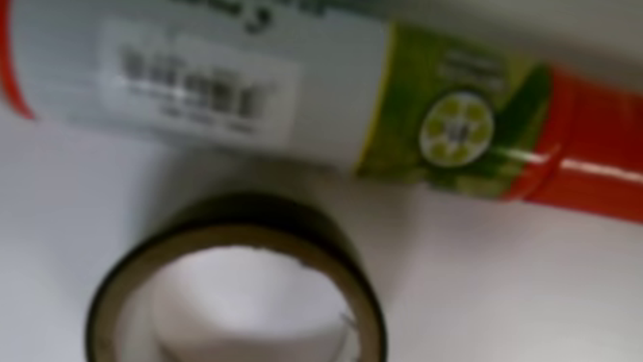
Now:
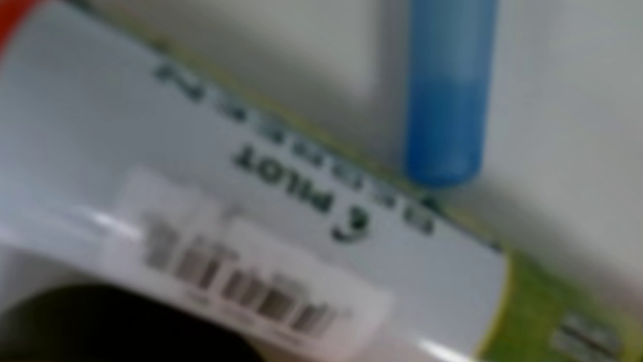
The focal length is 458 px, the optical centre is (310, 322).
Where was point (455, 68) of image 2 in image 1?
out of view
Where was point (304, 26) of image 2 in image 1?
out of view
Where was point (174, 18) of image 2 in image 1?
out of view
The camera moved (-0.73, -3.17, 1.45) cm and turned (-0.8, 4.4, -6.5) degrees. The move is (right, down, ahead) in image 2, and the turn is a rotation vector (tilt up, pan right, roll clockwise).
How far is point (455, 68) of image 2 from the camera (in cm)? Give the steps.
Same point in image 1: out of view, so can't triangulate
Depth ≈ 4.3 cm
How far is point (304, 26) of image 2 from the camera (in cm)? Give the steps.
Same point in image 1: out of view, so can't triangulate
Depth ≈ 4.5 cm
